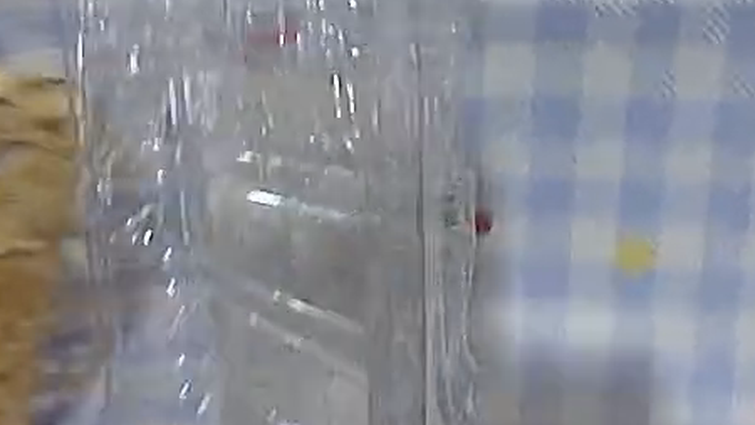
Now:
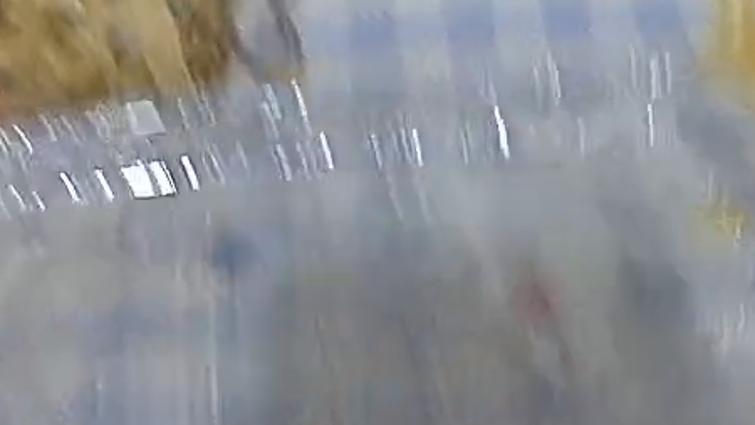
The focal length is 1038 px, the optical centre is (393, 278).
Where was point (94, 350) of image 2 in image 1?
out of view
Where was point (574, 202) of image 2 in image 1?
out of view
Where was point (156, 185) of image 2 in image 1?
out of view
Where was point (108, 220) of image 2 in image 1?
out of view
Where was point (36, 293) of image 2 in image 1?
out of view
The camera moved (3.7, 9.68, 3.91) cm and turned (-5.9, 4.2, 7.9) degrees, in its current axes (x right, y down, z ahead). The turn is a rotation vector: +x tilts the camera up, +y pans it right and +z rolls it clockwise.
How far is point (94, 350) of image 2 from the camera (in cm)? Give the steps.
In image 1: out of view, so can't triangulate
Estimated depth ≈ 22.9 cm
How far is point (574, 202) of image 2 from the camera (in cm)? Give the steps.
In image 1: out of view, so can't triangulate
Estimated depth ≈ 26.2 cm
